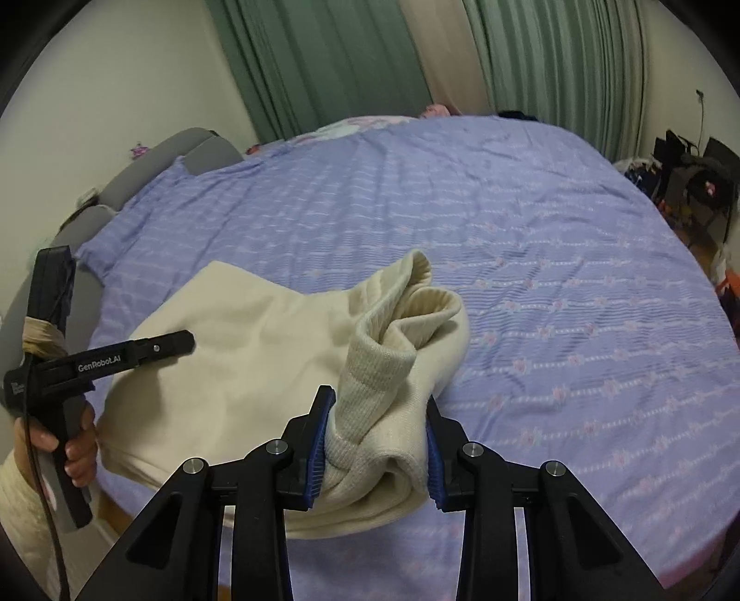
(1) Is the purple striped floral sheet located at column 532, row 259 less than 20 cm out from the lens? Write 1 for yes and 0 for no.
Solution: 0
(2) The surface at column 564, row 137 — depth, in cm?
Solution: 88.1 cm.
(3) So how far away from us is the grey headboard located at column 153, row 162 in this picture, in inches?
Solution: 36.2 in.
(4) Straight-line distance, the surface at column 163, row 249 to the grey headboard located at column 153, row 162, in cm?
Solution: 74.3 cm.
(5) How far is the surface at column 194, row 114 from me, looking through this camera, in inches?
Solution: 52.2 in.
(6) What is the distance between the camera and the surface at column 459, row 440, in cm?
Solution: 8.0 cm.
